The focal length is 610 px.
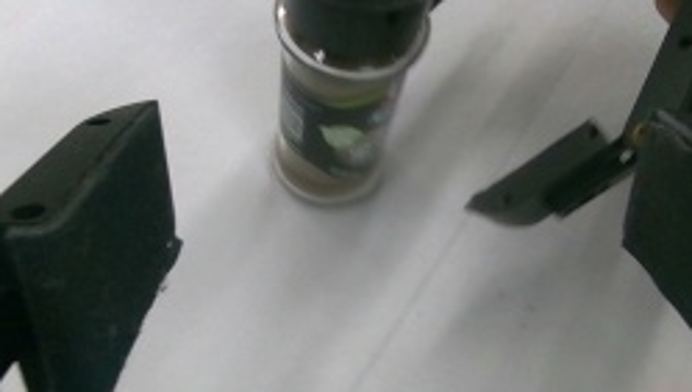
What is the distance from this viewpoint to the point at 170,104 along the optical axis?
0.767 ft

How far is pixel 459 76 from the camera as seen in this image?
0.843 feet

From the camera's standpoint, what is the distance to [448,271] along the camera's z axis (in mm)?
214

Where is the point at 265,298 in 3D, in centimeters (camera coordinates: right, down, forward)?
(-2.7, 3.4, 20.2)

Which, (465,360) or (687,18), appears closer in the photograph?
(687,18)

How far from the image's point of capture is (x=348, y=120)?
0.570 feet

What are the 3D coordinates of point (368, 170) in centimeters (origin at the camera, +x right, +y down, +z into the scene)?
(0.8, -0.9, 20.8)

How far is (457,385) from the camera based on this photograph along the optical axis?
0.195 m

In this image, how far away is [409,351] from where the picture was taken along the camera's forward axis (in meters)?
0.199

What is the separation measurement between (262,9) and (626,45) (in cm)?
16.8

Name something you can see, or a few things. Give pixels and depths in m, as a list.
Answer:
- jar [348,43]: 0.146 m

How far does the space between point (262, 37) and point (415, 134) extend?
0.077 metres

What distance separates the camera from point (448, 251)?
218mm

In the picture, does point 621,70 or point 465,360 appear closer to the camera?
point 465,360

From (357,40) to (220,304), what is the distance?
0.101 metres

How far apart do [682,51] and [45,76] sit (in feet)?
0.707

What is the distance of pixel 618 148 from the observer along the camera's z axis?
6.17 inches
